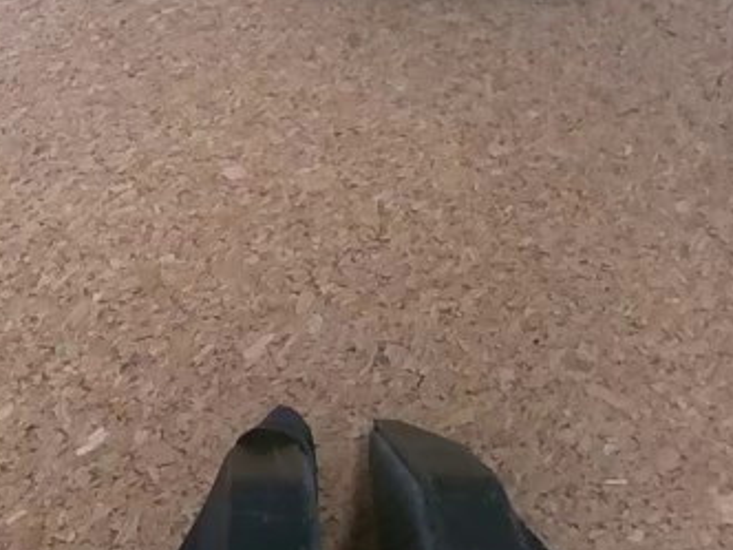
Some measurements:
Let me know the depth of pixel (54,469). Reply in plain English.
Looks like 4.0 inches.
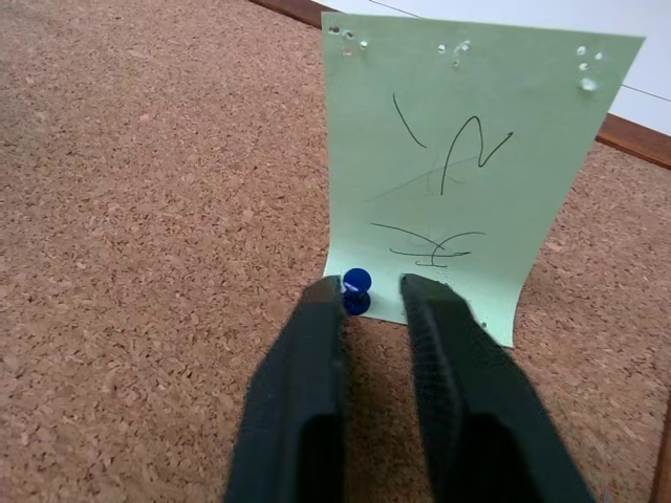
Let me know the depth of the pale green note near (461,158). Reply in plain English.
Looks like 3.4 inches.
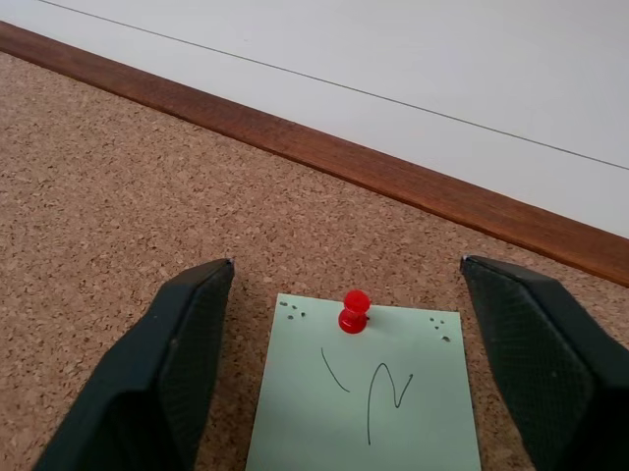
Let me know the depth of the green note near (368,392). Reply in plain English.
Looks like 3.7 inches.
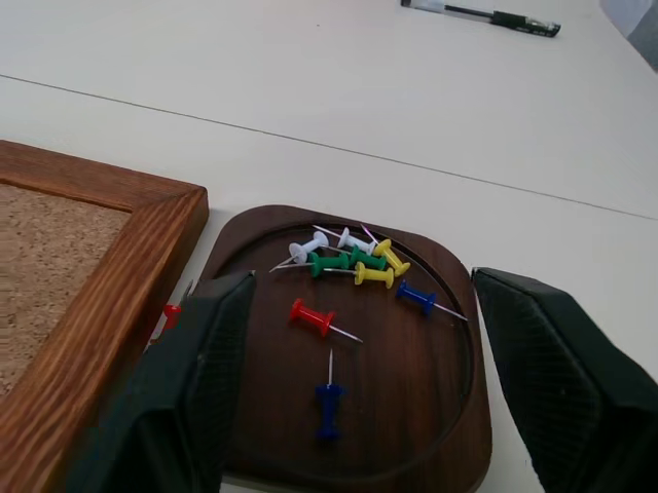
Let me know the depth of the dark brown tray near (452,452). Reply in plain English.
Looks like 4.4 inches.
